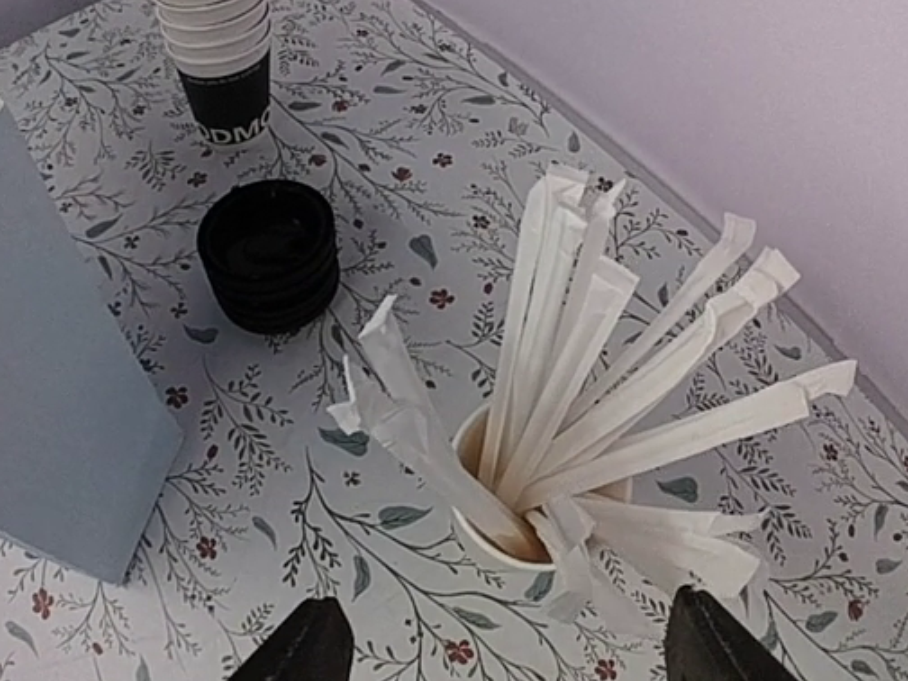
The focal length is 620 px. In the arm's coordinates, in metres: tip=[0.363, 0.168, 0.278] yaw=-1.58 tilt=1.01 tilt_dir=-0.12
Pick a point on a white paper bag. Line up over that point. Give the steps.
White paper bag: pixel (47, 435)
Going straight down, the gripper lands at: (424, 650)
Offset right in the image: about -0.175 m
Offset up in the image: about 0.067 m
Image right, in the arm's axes = (cos(yaw), sin(yaw)) = (cos(-1.58), sin(-1.58)) = (-0.009, -1.000)
Image up, in the arm's axes = (-sin(yaw), cos(yaw)) = (1.000, -0.009)
Move = offset right * image right + offset up * image up = -0.175 * (-0.009, -1.000) + 0.067 * (1.000, -0.009) = (0.069, 0.174) m
Goal = tip + move = (0.363, 0.168) + (0.069, 0.174) = (0.432, 0.342) m
Length of the move = sqrt(0.069^2 + 0.174^2) = 0.187 m
Lined up to begin with (within 0.02 m)? 0.187 >= 0.02, so no
